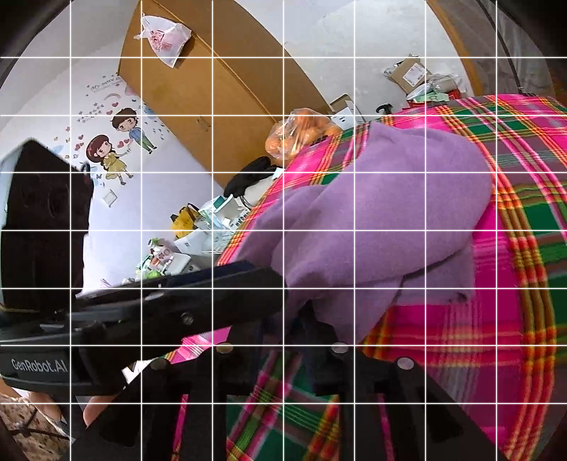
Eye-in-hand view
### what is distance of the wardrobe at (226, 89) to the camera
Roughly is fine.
In camera coordinates, the wardrobe at (226, 89) has a depth of 82 cm.

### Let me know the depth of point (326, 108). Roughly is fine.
Point (326, 108) is at a depth of 118 cm.

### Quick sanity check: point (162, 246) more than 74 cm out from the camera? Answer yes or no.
yes

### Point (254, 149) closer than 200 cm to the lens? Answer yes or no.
yes

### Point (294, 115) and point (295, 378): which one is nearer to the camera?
Of the two, point (294, 115) and point (295, 378), the one nearest the camera is point (295, 378).

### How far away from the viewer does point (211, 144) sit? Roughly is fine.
Looking through the camera, point (211, 144) is about 123 cm away.

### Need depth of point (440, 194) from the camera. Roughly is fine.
Point (440, 194) sits 10 cm from the camera.

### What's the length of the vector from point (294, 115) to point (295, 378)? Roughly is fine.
Measured in 3D, the distance from point (294, 115) to point (295, 378) is 80 cm.

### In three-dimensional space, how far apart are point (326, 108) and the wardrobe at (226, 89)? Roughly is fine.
A straight line from point (326, 108) to the wardrobe at (226, 89) would be 68 cm long.

